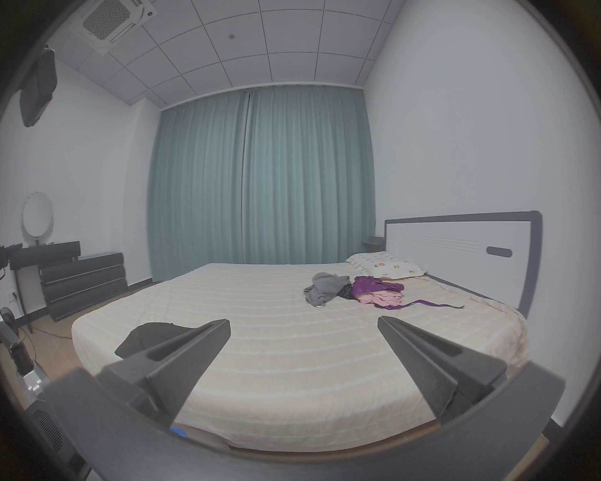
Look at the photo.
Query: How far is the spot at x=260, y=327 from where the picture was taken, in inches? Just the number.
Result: 22.5
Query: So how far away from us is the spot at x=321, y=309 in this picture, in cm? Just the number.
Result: 70.8
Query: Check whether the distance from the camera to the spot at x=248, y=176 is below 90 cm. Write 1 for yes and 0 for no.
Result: 0
